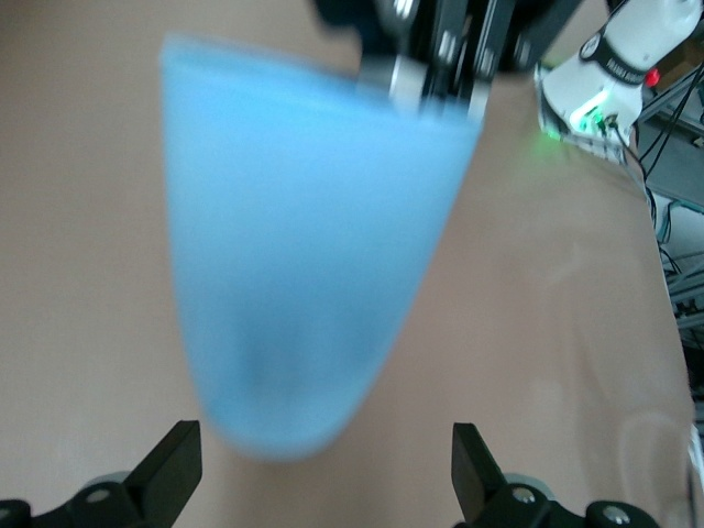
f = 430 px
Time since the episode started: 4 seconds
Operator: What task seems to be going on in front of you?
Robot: A robot gripper seems to be moving a blue cup above the table.
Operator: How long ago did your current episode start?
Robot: It started 4 seconds ago.
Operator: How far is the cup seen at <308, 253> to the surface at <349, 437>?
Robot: 0.331 m.
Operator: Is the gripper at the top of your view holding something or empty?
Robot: Holding something
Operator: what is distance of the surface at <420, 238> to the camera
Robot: 0.233 m.
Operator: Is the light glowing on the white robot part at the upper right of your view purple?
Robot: No, it's green
